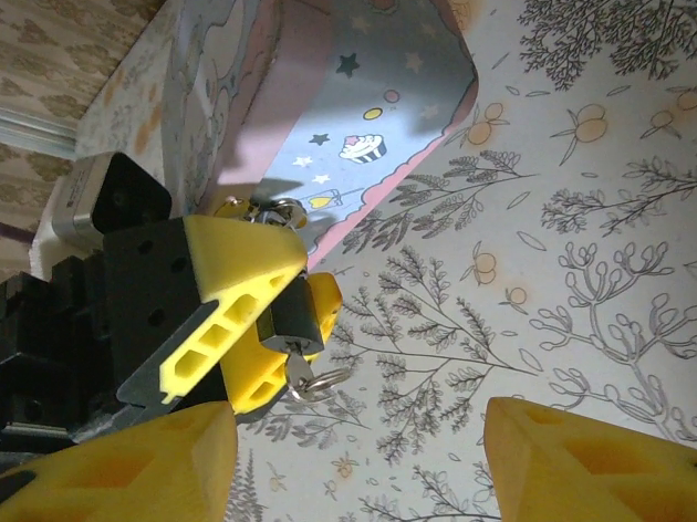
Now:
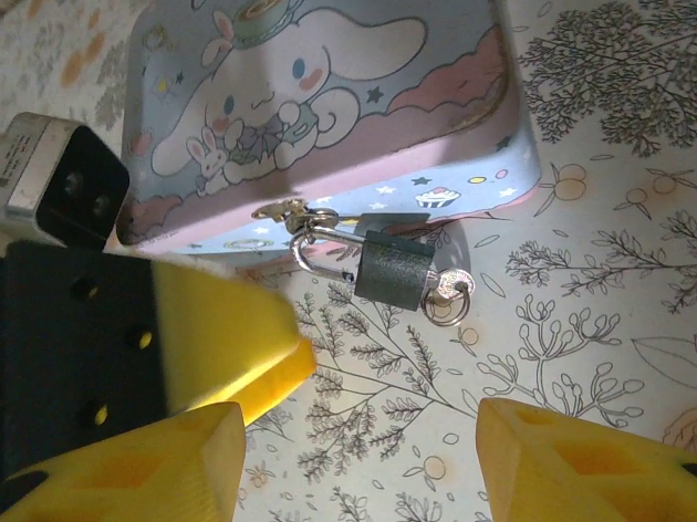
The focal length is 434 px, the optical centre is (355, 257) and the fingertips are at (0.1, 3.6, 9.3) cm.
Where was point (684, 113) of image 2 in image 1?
out of view
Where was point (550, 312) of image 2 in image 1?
[593, 255]
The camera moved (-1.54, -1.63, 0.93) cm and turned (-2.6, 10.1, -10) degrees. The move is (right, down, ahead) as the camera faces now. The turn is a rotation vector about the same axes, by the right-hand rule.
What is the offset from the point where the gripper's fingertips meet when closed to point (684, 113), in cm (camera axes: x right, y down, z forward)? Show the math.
In image 1: out of view, so can't triangulate
Depth ≈ 15.3 cm
Right of the camera ≈ 11.8 cm
Down from the camera ≈ -5.2 cm
From the fingertips = (right, down, depth) - fingertips = (11.8, -5.2, 15.3) - (0.1, 3.6, 9.3) = (11.7, -8.8, 6.0) cm
Between the fingers? no
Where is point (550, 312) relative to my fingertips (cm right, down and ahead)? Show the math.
In image 1: (593, 255)
Lens distortion: small
Without the rotation = (593, 255) rotated by (2.6, -10.1, 10) degrees = (500, 268)
Shift in x = 500 - 550 = -50 px
Pixels from centre = 500 - 355 = 145 px
Depth = (focal length × move right - pixels from centre × move ahead) / shift = (434 × (-1.54) - 145 × 0.93) / (-50) = (-668.36 - 134.85) / (-50) = -803.21 / (-50) = 16.1 cm
Right of the camera = (x - centre x) × depth / focal length = (550 - 355) × 16.1 / 434 = 7.2 cm
Down from the camera = (y - centre y) × depth / focal length = (312 - 257) × 16.1 / 434 = 2.0 cm
From the fingertips = (right, down, depth) - fingertips = (7.2, 2.0, 16.1) - (0.1, 3.6, 9.3) = (7.1, -1.6, 6.8) cm
Between the fingers? no
